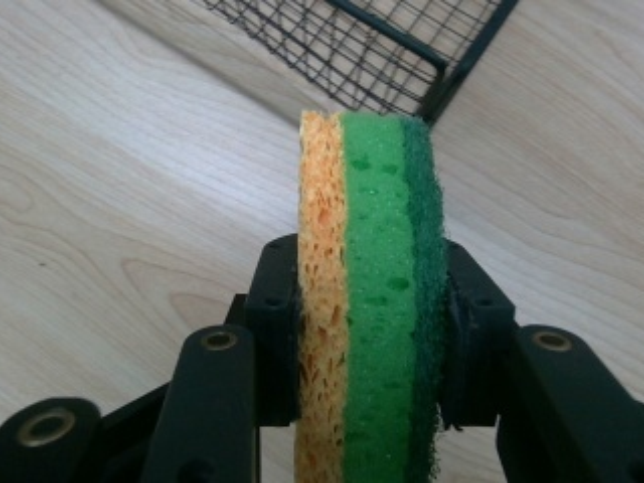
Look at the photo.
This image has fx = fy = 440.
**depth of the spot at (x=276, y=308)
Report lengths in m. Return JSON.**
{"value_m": 0.074}

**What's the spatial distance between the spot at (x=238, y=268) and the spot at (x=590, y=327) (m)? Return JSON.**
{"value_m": 0.162}

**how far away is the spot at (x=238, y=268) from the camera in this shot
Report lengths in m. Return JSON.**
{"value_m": 0.203}

